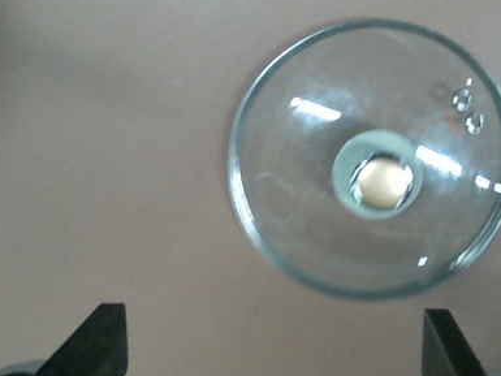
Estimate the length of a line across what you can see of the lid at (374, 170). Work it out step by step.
True span: about 24.2 cm
Edges: (374, 20), (374, 297)
Apparent span = 297 - 20 = 277 px
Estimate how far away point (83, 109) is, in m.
0.425
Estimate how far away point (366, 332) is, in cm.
46.1
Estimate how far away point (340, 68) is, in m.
0.414
